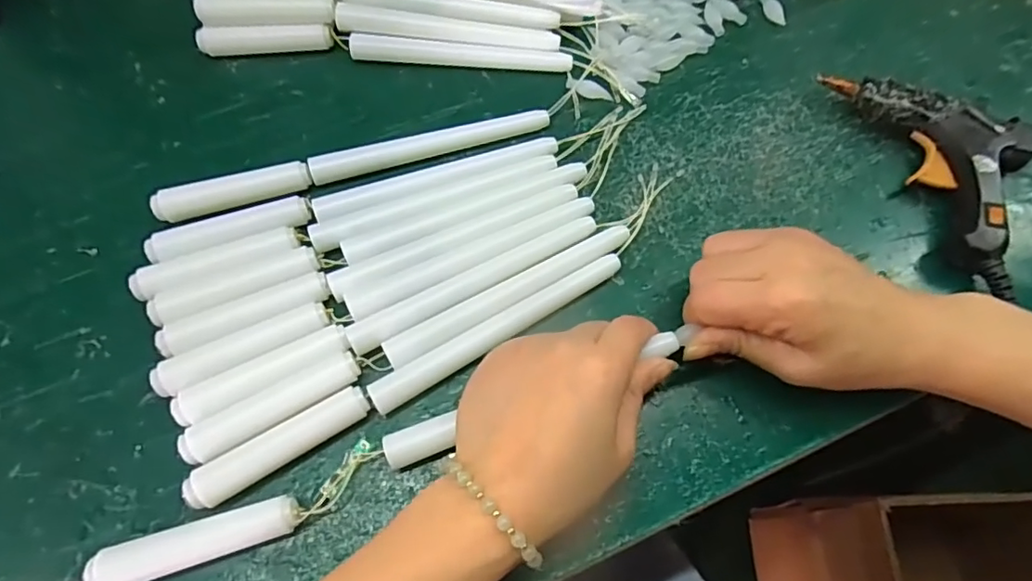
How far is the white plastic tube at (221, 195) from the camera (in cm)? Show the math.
Opposite edges: (151, 209), (308, 174)
Actual size ~ 9.4 cm
Apparent size = sqrt((308 - 151)**2 + (209 - 174)**2) = 161 px
Focal length ~ 560 px
Distance = focal length * actual size / apparent size = 560 * 9.4 / 161 = 32.7 cm
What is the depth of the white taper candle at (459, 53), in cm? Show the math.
Opposite edges: (349, 46), (572, 60)
Actual size ~ 15.0 cm
Apparent size = sqrt((572 - 349)**2 + (60 - 46)**2) = 223 px
Distance = focal length * actual size / apparent size = 560 * 15.0 / 223 = 37.7 cm
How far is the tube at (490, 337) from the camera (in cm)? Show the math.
Opposite edges: (371, 403), (619, 261)
Actual size ~ 15.2 cm
Apparent size = sqrt((619 - 371)**2 + (403 - 261)**2) = 286 px
Distance = focal length * actual size / apparent size = 560 * 15.2 / 286 = 29.8 cm
